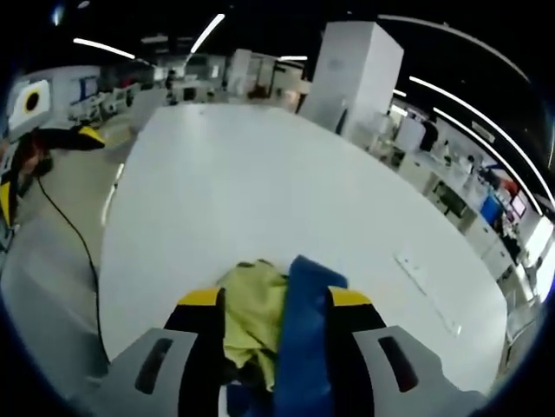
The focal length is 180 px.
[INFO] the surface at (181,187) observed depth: 40.1cm.
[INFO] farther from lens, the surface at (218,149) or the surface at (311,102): The surface at (311,102).
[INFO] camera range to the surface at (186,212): 34.3cm.
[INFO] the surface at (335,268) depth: 30.8cm.
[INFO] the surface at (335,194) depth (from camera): 51.1cm.
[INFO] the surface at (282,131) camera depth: 91.7cm.
